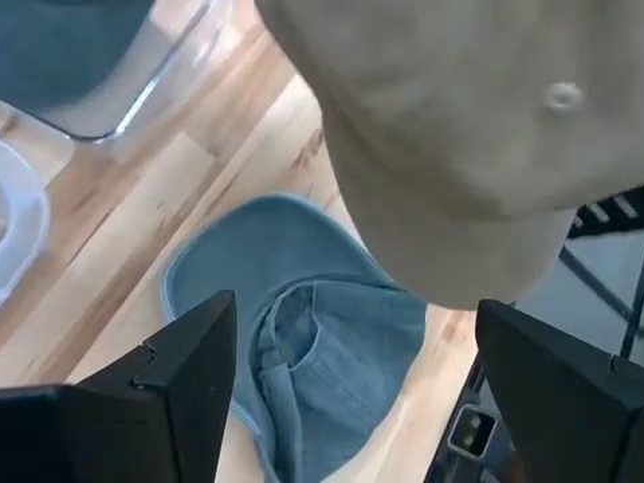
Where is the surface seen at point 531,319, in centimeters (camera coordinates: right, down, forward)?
(4.6, 1.7, 9.2)

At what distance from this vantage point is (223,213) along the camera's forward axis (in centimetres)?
35.5

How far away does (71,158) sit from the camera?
0.317 metres

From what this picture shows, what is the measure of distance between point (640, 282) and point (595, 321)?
1.431 ft

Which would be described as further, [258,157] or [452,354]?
[452,354]

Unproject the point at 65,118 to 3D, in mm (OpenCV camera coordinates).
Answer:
(-184, -88, 318)

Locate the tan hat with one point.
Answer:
(501, 121)

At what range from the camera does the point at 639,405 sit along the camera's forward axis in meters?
0.061

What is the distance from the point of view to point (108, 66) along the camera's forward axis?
30.8 cm

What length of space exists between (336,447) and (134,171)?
0.271m

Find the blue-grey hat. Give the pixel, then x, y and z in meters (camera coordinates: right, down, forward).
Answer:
(313, 336), at (-0.007, 0.078, 0.358)

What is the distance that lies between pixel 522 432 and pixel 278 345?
0.264 metres

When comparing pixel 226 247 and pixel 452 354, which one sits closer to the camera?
pixel 226 247

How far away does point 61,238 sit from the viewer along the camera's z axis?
0.309 m

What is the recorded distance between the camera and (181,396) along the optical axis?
6.9cm

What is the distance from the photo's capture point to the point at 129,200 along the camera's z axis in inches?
12.99

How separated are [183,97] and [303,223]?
14.0 centimetres

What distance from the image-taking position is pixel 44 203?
17.8 cm

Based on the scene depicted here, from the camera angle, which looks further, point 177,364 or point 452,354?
point 452,354
